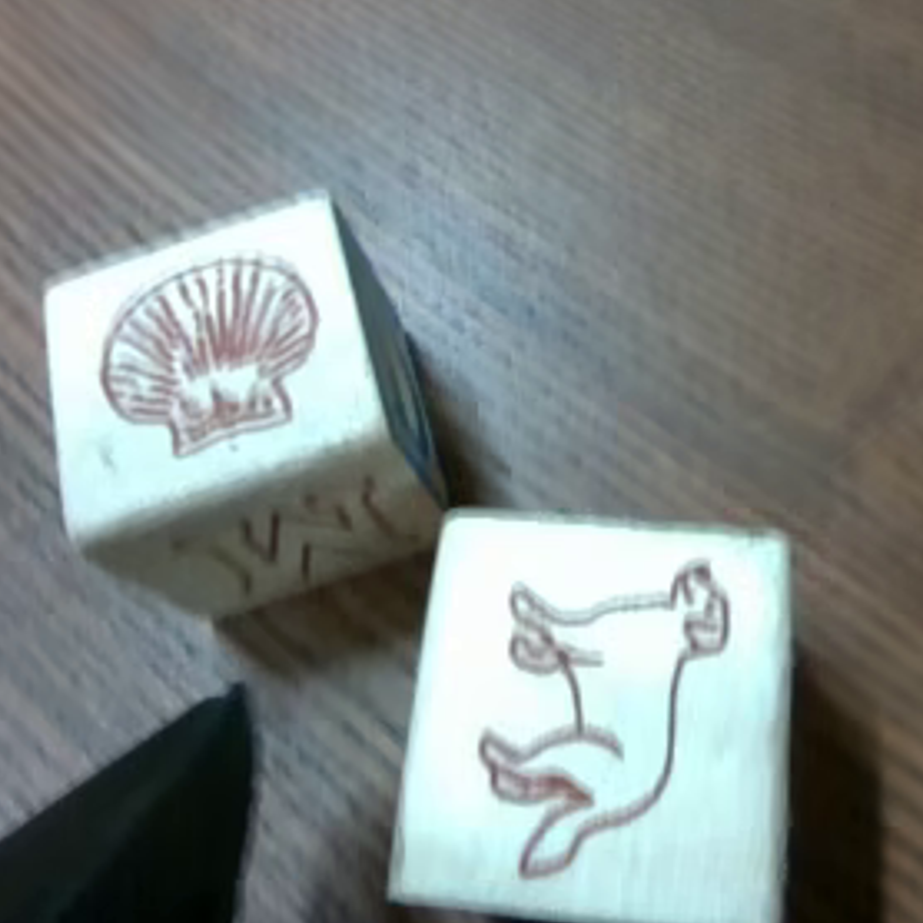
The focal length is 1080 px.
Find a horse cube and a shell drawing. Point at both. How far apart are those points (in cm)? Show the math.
Horse cube: at (592, 811), depth ≈ 8.1 cm
Shell drawing: at (214, 330), depth ≈ 10.3 cm
Gap in the image plane ≈ 5.2 cm
Depth gap = 10.3 - 8.1 = 2.2 cm
Straight-line distance = √(gap in the image plane² + depth gap²) = √(5.2² + 2.2²) = 5.6 cm
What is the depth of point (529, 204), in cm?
14.3
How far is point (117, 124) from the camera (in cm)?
15.6
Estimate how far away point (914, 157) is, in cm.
14.0
